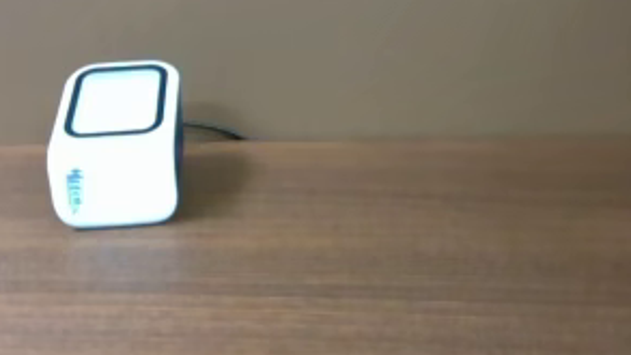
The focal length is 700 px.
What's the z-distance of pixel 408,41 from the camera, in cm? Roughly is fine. 59 centimetres.
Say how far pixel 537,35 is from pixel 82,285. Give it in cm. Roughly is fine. 41 centimetres.
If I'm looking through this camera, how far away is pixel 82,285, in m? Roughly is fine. 0.45 metres.
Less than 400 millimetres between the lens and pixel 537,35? No.
